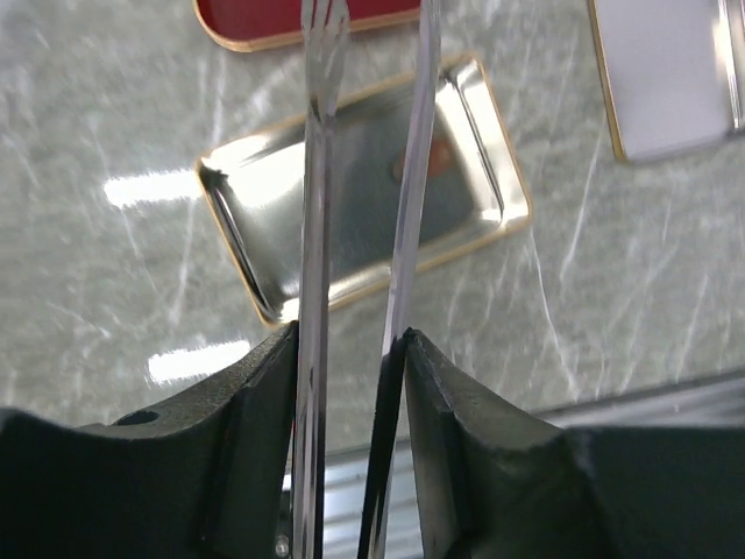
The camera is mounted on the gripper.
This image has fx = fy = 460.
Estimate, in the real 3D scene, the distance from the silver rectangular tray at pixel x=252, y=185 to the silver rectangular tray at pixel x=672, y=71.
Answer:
The Euclidean distance from the silver rectangular tray at pixel x=252, y=185 to the silver rectangular tray at pixel x=672, y=71 measures 33.7 centimetres.
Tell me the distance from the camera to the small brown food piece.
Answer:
Seen from the camera, the small brown food piece lies at a depth of 33.2 centimetres.
